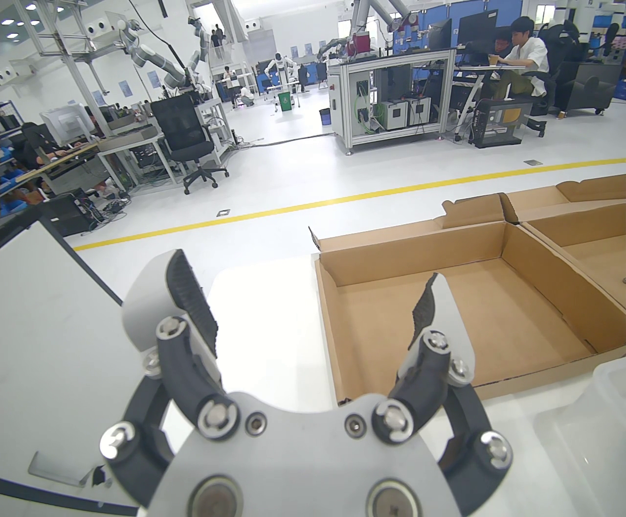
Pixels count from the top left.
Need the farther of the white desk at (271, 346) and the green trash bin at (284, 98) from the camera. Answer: green trash bin
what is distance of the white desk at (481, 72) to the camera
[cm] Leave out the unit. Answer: 235.2
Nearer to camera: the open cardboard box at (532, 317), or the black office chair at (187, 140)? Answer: open cardboard box
